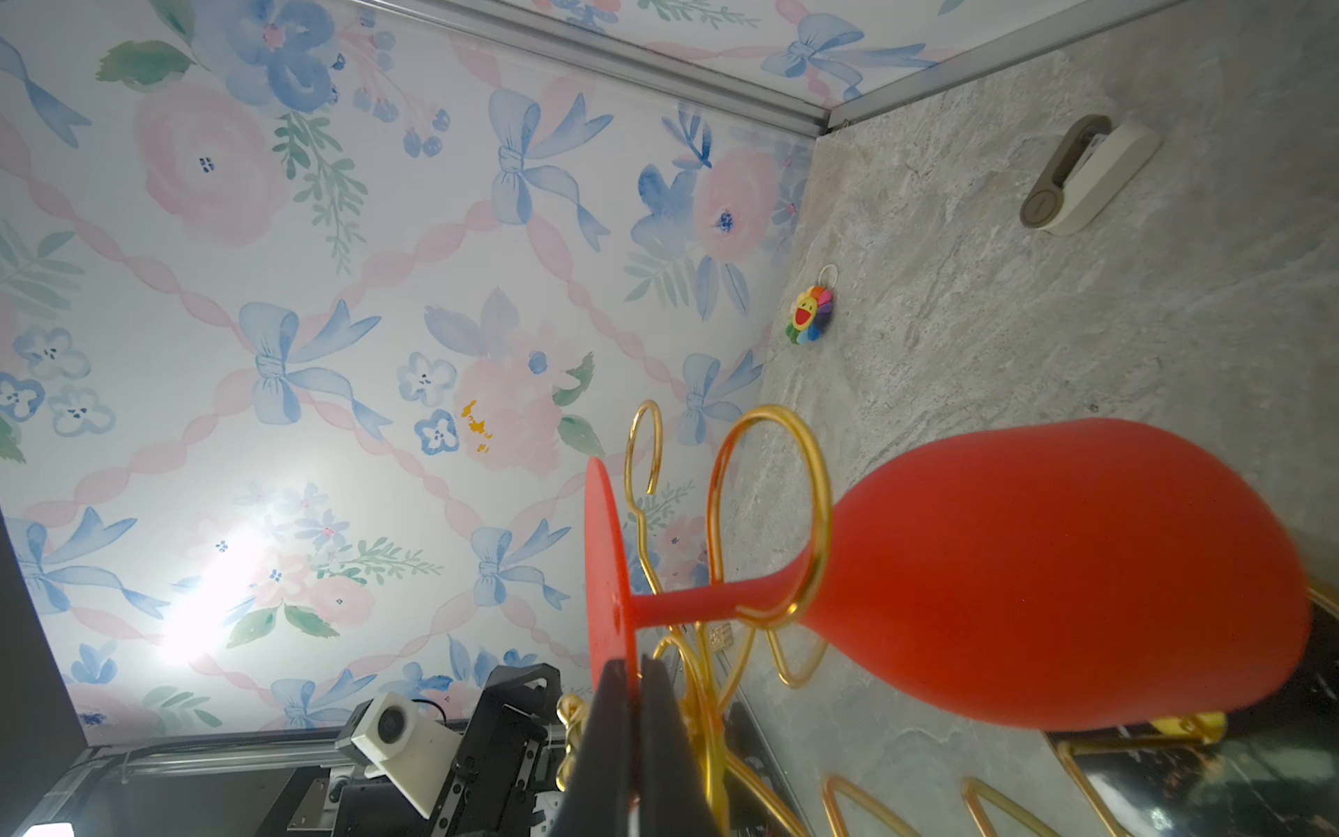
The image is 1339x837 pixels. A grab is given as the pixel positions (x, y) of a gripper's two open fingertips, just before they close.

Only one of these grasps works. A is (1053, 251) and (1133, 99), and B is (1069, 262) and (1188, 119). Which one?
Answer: A

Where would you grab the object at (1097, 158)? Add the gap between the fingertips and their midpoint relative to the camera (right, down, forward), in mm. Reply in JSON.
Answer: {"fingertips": [[1038, 243], [1148, 107]], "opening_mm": 80, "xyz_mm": [301, -147, 309]}

